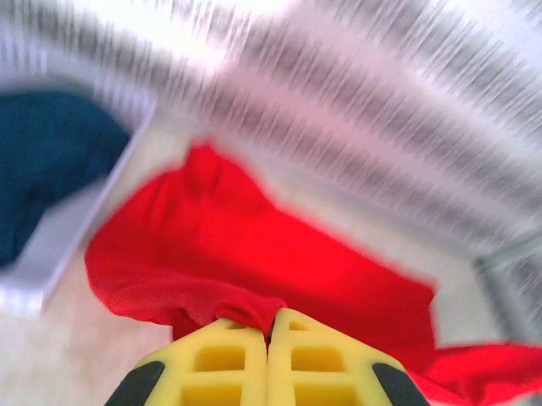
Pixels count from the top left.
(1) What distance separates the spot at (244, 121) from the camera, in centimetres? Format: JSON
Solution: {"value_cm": 63.6}
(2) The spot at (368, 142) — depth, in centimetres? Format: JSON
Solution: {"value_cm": 65.7}
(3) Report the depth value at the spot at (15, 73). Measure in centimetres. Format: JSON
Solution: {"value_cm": 48.4}
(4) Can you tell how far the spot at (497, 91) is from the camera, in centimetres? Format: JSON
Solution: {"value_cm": 56.3}
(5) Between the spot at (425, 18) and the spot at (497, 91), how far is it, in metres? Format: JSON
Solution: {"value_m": 0.197}
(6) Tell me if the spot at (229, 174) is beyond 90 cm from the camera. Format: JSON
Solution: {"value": false}
